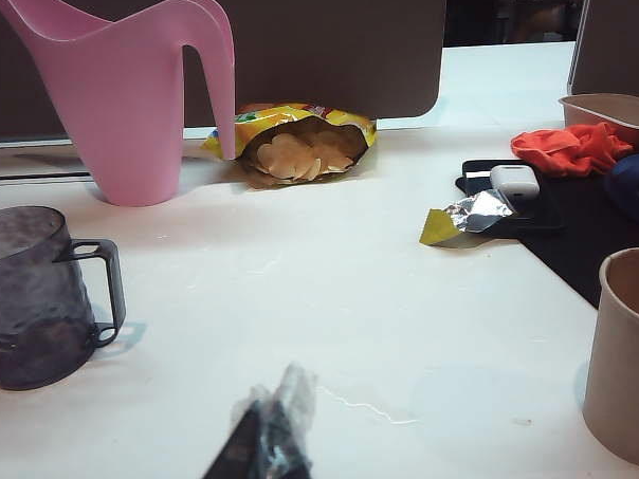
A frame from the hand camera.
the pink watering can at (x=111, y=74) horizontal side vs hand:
left
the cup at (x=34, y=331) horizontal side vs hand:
left
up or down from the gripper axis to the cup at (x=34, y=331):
down
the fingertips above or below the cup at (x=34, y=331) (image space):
below
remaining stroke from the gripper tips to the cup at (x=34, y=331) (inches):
6
